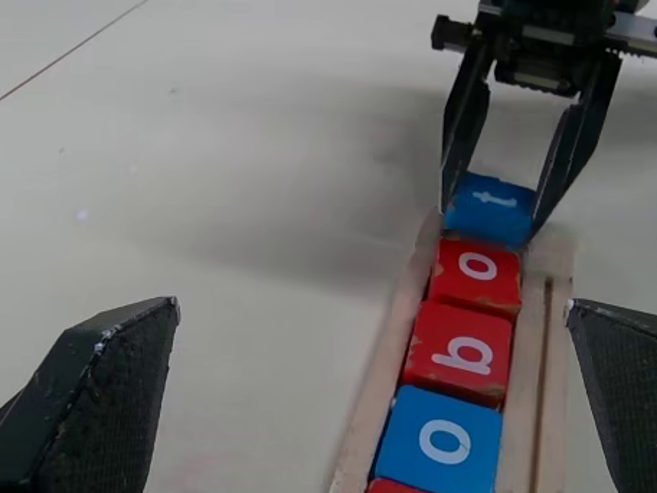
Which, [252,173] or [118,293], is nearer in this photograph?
[118,293]

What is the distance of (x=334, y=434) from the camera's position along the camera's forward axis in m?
0.17

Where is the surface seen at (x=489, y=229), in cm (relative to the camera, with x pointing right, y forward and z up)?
(6.1, 21.9, 0.6)

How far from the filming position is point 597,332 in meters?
0.10

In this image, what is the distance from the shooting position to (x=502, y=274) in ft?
0.67

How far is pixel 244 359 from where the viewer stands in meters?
0.19

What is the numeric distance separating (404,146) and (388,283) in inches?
3.87

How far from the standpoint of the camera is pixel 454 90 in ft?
0.77

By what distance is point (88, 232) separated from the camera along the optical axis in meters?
0.24

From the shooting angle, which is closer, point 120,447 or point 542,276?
point 120,447

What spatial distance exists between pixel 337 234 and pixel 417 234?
33mm

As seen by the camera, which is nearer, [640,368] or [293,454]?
[640,368]

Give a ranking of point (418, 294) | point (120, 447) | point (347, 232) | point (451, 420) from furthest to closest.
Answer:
point (347, 232), point (418, 294), point (451, 420), point (120, 447)

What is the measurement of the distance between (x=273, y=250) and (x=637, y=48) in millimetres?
157

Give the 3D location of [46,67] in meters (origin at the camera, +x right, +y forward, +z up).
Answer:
(-0.178, 0.361, 0.113)

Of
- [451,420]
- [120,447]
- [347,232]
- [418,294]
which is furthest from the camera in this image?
[347,232]

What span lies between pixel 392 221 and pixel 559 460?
12.0 cm

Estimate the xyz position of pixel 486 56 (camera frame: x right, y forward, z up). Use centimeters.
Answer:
(6.4, 23.6, 7.7)

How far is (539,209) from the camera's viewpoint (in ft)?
0.70

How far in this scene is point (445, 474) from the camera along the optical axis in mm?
147

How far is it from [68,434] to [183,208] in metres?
0.20

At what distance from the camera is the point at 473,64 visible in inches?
9.21
